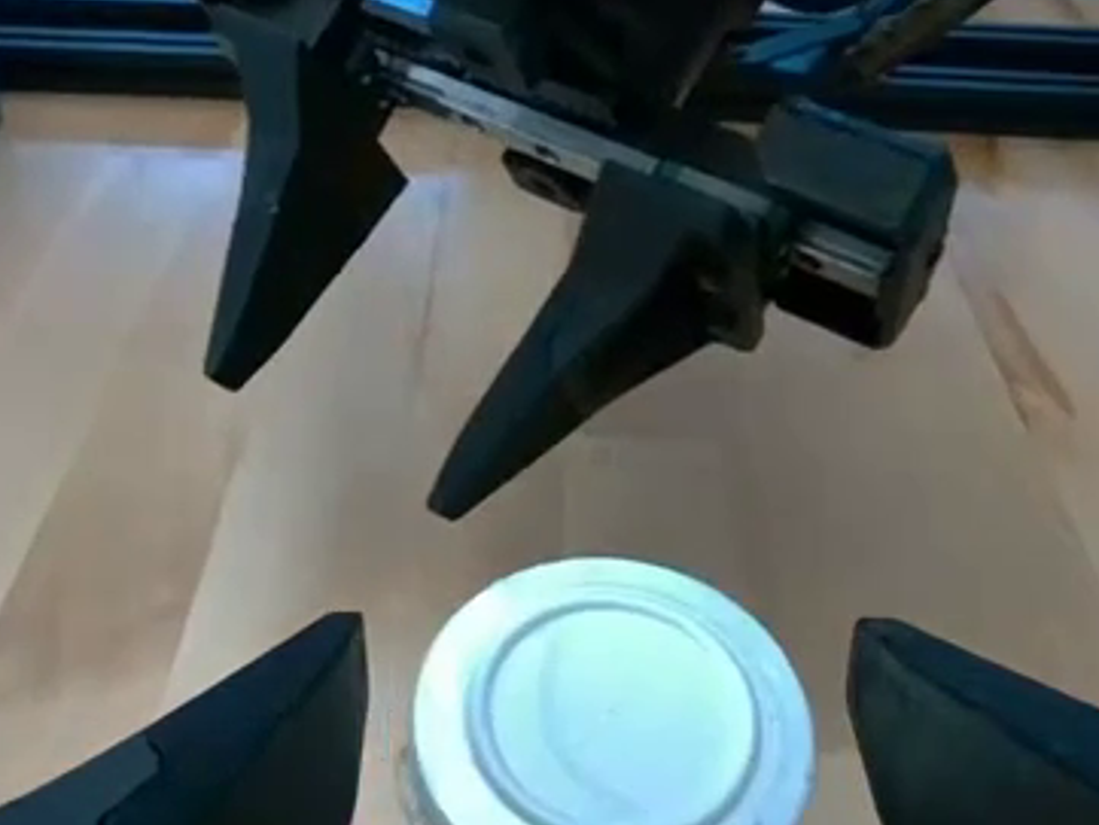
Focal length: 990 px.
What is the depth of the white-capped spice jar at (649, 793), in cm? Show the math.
Actual span: about 4.4 cm
Opposite edges: (403, 793), (811, 793)
Apparent span = 811 - 403 = 408 px
Depth = focal length * actual span / apparent span = 990 * 4.4 / 408 = 10.7 cm
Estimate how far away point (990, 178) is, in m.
0.406
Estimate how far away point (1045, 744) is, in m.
0.074
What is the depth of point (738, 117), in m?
0.441
